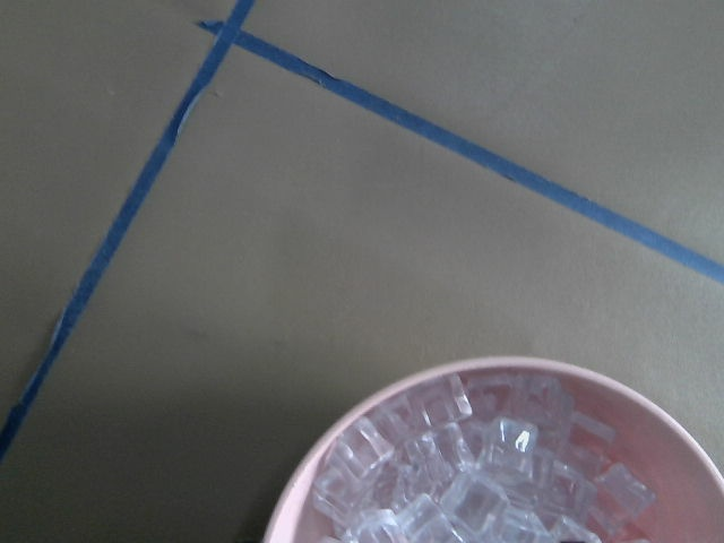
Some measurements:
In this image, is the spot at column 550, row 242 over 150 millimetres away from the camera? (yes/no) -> yes
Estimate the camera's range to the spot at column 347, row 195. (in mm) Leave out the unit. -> 316
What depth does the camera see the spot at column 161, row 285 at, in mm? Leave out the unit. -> 312
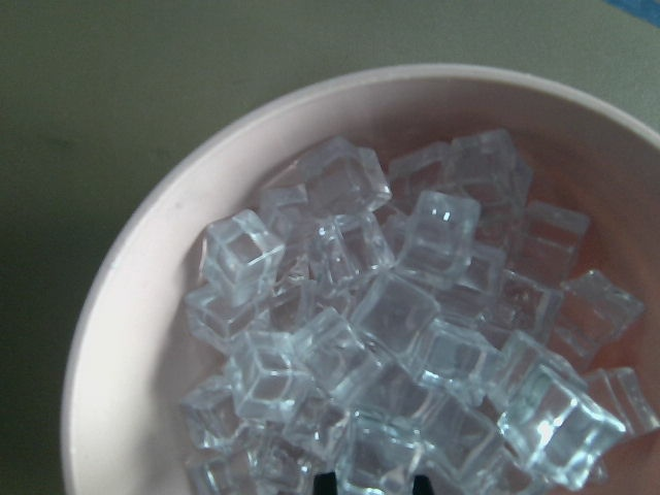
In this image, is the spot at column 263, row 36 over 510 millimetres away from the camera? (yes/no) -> no
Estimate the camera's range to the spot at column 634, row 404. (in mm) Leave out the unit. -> 172
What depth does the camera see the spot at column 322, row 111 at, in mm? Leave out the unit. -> 135
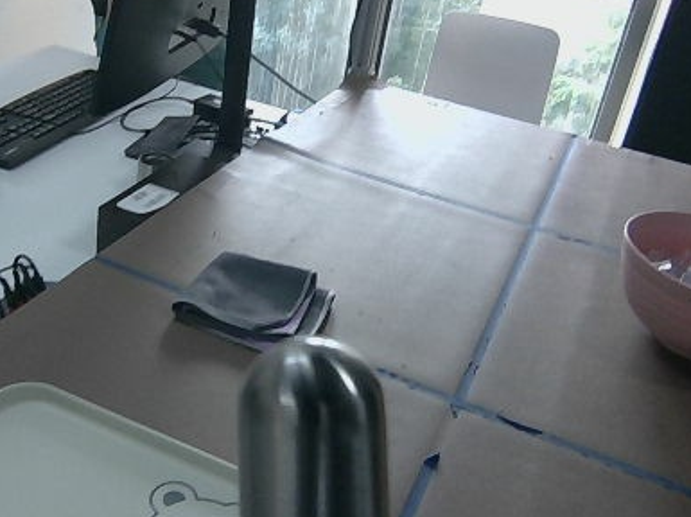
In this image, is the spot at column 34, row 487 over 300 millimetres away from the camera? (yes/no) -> yes
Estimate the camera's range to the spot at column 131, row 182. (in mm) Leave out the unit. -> 1253
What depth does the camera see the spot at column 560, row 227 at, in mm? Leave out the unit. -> 1118
